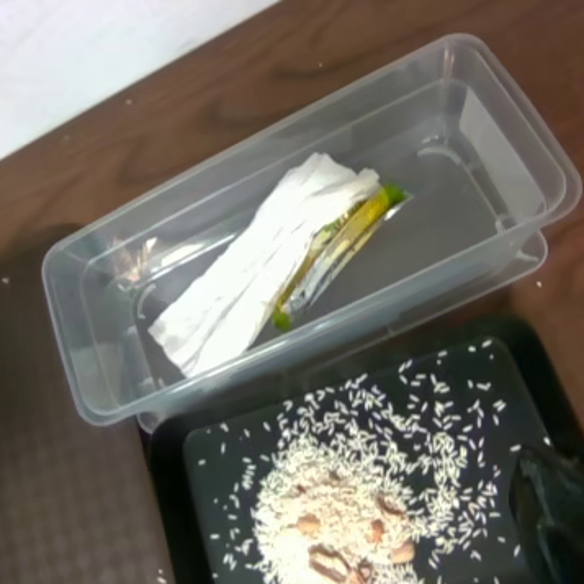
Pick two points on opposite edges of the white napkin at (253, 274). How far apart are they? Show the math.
Real size ≈ 19.7 cm
Opposite edges: (175, 363), (349, 168)
Size in the image = √((349 - 175)² + (363 - 168)²) = 261 px
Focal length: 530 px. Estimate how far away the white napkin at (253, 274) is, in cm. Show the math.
Depth = focal length × real size / size in the image = 530 × 19.7 / 261 = 40.0 cm
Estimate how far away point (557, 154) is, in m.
0.28
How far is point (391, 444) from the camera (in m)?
0.36
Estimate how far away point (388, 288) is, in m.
0.30
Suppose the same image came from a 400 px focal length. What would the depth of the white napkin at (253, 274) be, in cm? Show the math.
Depth = focal length × real size / size in the image = 400 × 19.7 / 261 = 30.2 cm
